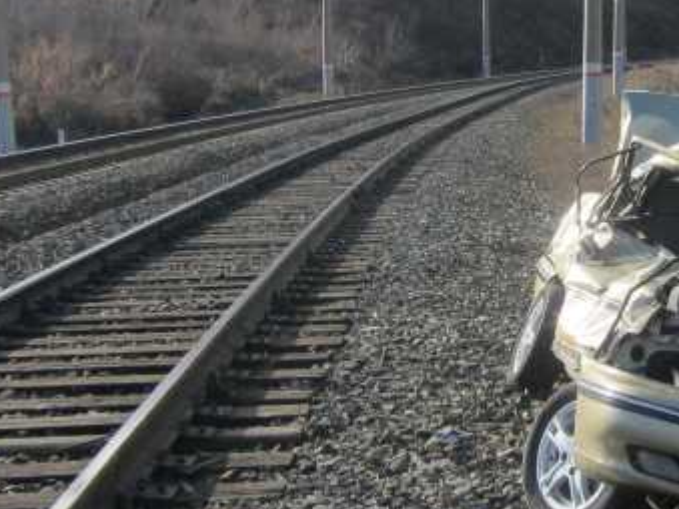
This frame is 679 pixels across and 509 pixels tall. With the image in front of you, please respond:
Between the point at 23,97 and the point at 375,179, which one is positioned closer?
the point at 375,179

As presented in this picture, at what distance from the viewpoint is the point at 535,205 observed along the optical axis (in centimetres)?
1651

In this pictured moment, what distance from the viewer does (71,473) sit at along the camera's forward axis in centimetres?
610

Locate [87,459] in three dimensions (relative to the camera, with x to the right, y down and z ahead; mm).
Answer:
(-1092, 906, 6350)

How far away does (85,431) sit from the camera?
6.90m

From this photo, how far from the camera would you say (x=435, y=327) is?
9.11 m

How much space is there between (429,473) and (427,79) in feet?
234

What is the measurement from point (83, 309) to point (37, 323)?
50 centimetres

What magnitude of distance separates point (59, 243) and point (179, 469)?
7.17 meters

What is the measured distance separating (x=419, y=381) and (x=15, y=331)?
2.92 meters

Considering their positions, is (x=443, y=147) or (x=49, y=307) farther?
(x=443, y=147)

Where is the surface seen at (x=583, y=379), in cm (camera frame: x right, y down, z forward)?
(86, 44, 484)

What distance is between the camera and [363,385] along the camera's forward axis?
7.66m

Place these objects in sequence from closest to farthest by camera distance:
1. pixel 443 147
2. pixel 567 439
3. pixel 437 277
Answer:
pixel 567 439
pixel 437 277
pixel 443 147

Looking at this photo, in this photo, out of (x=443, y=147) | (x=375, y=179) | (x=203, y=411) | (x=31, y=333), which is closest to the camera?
(x=203, y=411)

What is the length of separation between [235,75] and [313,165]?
1230 inches

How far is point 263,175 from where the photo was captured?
18343 millimetres

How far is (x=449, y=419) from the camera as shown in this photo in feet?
22.7

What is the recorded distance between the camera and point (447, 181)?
18.7 m

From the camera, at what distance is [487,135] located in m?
27.5

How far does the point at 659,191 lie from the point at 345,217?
774 cm

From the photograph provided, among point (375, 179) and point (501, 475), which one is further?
point (375, 179)

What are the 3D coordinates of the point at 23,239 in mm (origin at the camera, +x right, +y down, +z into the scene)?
(-2981, -141, 13928)
